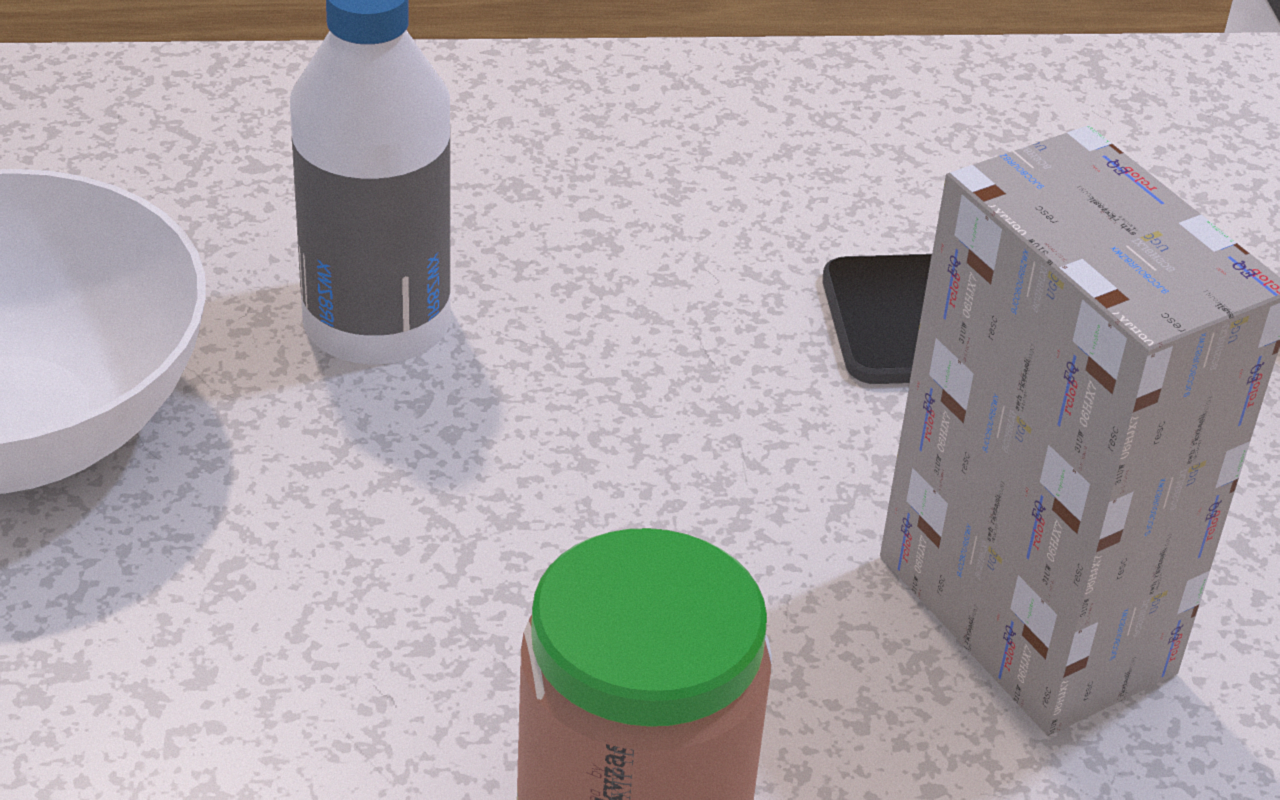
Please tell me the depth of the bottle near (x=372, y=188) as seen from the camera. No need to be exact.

Roughly 86 centimeters from the viewpoint.

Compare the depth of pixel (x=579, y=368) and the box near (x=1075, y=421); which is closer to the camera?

The box near (x=1075, y=421) is nearer.

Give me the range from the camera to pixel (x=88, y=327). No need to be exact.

Pixel (x=88, y=327) sits about 91 centimeters away.

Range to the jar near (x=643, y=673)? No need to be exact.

I'd say 65 centimeters.

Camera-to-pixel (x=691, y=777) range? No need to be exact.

66 centimeters.

